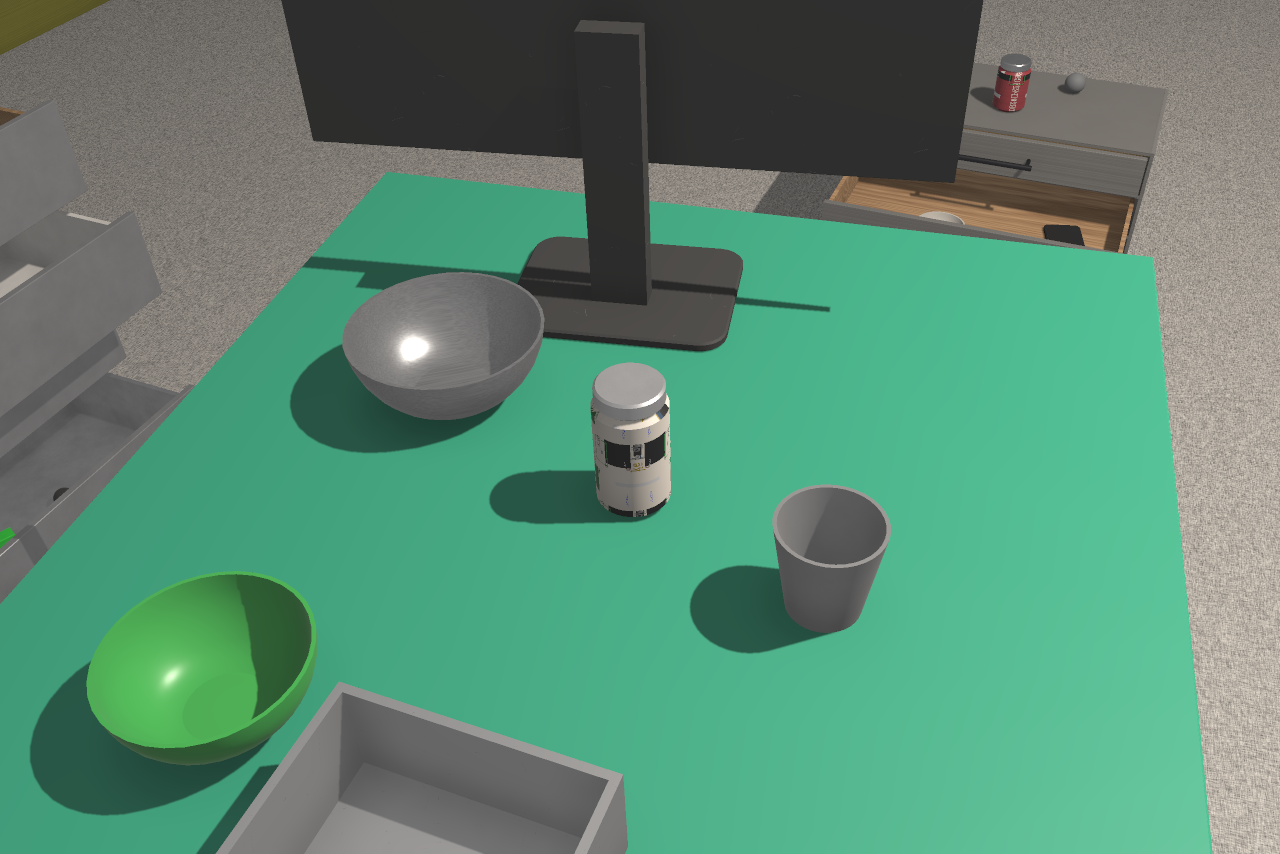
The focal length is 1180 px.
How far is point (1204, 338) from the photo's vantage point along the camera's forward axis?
8.107 feet

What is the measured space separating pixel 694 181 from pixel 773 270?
1899 millimetres

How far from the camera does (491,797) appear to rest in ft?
2.414

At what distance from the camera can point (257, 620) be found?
83.6 centimetres

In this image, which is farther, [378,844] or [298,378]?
[298,378]

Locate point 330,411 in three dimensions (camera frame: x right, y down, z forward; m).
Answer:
(-0.276, -0.014, 1.055)

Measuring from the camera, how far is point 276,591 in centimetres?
82.2

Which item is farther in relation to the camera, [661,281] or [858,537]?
[661,281]

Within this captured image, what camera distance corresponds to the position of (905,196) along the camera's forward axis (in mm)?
2417

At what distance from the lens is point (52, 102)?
5.384 feet

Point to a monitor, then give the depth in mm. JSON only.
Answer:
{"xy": [641, 111], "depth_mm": 1020}

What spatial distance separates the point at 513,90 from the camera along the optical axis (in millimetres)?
1058

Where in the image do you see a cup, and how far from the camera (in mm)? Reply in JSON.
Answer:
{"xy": [833, 540], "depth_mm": 866}

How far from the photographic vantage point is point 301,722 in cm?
80.0

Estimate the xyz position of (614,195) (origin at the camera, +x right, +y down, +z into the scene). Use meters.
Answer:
(-0.023, -0.211, 1.077)

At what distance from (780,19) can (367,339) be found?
45.1 centimetres

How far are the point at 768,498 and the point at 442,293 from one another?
371 millimetres

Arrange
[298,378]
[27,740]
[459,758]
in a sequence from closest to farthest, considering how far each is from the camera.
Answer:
[459,758] < [27,740] < [298,378]

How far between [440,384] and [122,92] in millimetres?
3017
